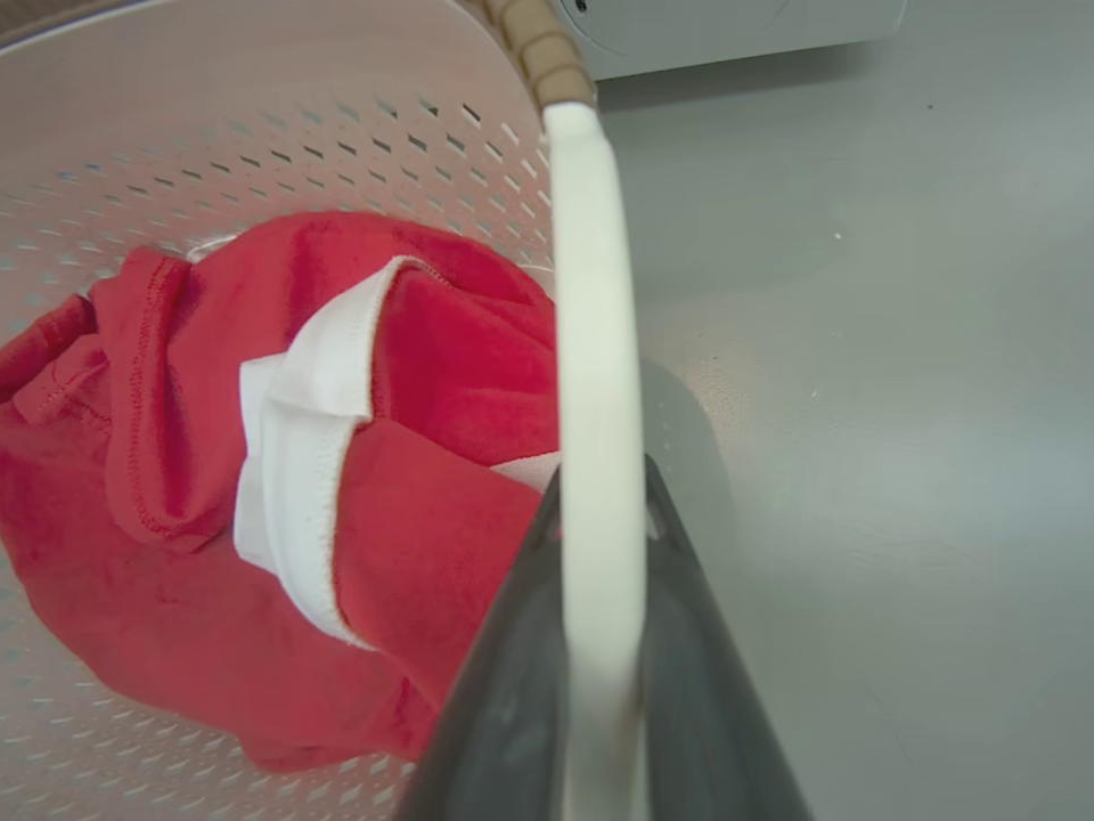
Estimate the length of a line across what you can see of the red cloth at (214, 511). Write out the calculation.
Physical size ≈ 19.7 cm
Edge pixels: (127, 696), (354, 214)
Size in the image = √((354 - 127)² + (696 - 214)²) = 533 px
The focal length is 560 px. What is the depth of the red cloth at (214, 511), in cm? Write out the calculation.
Distance = focal length × physical size / size in the image = 560 × 19.7 / 533 = 20.7 cm
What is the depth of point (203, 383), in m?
0.191
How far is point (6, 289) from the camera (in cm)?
20.9
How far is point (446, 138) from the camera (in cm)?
17.1
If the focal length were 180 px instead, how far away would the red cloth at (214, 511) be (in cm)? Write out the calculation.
Distance = focal length × physical size / size in the image = 180 × 19.7 / 533 = 6.7 cm
